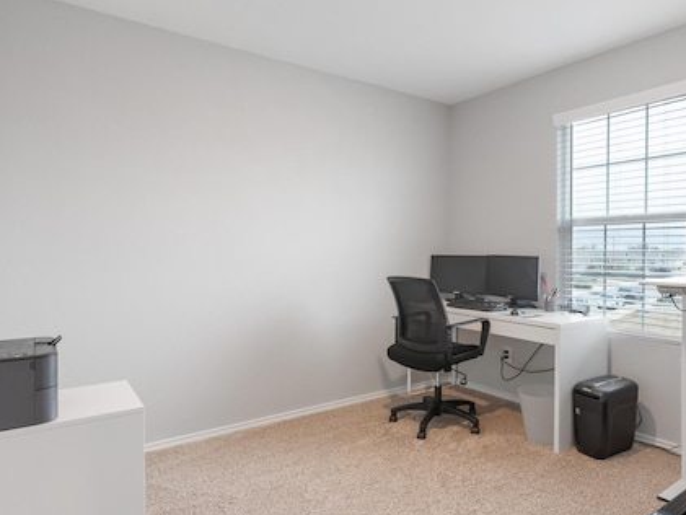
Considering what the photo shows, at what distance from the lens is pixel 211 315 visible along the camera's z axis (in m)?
3.36

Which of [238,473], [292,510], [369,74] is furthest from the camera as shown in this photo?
[369,74]

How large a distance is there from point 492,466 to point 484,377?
4.67ft

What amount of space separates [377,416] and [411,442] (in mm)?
532

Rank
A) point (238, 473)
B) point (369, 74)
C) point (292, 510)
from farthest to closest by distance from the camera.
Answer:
point (369, 74)
point (238, 473)
point (292, 510)

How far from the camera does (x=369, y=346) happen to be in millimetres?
4035

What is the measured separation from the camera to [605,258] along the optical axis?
321cm

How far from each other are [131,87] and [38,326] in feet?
4.84

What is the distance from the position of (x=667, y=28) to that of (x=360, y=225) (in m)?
2.49

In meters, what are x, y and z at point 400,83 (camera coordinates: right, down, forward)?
(0.49, -1.44, 3.96)

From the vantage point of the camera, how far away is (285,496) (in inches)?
99.3

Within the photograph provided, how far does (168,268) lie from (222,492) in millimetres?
1391

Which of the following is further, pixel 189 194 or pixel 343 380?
pixel 343 380

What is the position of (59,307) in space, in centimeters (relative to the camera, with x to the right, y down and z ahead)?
(-156, 28, 294)

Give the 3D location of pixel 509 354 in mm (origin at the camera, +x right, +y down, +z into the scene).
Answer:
(1378, 796, 3833)

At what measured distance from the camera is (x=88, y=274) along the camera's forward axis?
3.01m

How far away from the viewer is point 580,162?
3.37 meters

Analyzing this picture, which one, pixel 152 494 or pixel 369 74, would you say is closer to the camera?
pixel 152 494

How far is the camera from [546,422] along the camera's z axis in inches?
115

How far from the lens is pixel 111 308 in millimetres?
3071

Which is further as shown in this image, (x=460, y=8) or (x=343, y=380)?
(x=343, y=380)

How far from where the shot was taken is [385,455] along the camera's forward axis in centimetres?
293

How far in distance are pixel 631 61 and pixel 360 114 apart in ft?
6.59
